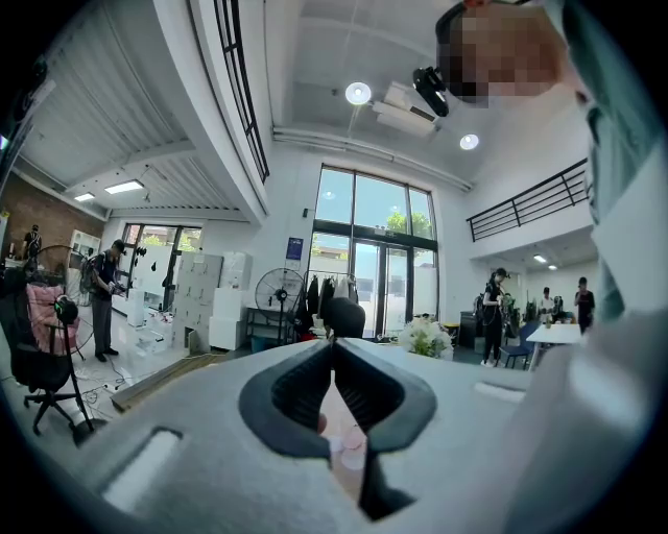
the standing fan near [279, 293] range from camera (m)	2.23
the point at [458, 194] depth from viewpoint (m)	4.11
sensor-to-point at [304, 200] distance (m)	3.26
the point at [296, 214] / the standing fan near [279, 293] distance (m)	1.77
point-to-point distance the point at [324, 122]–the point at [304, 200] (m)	2.59
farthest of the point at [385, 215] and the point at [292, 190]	point at [385, 215]
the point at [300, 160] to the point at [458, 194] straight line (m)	5.03
